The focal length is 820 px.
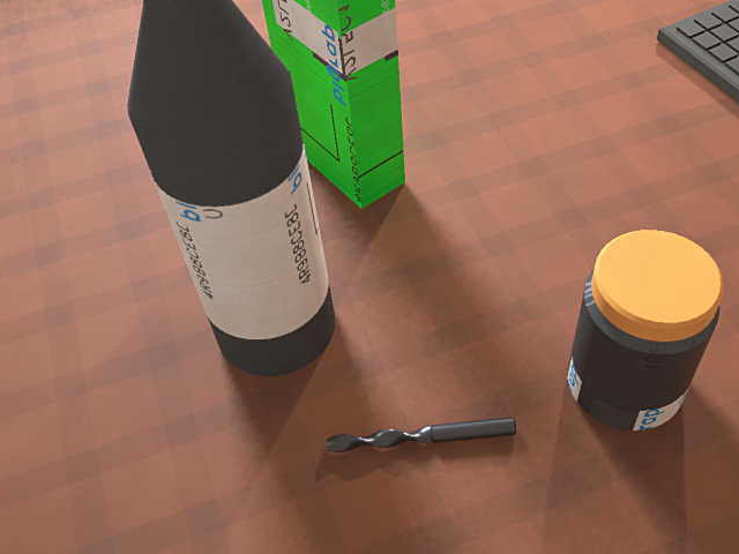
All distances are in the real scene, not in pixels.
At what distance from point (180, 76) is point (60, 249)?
282 mm

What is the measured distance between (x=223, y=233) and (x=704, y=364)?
0.294 m

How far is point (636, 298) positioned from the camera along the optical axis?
0.393 meters

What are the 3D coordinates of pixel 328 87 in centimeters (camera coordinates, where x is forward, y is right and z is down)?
(52.3, -2.6, -12.0)

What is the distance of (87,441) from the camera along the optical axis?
1.598 feet

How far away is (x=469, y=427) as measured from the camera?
18.17 inches

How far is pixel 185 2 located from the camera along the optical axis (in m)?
0.330

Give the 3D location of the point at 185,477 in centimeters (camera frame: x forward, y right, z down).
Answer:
(46.8, -10.3, 11.3)

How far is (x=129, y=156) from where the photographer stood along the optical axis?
25.16 inches

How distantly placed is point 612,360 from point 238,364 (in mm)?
222

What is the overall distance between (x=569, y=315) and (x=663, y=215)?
0.112m

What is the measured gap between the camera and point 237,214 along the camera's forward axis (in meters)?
0.393

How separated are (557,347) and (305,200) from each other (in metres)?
0.187

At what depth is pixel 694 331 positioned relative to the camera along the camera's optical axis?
15.37 inches

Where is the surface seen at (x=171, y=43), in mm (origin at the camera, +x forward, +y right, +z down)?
(339, -81, -95)

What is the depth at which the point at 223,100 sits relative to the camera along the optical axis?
1.156 feet

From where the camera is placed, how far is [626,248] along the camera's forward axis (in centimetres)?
41.3
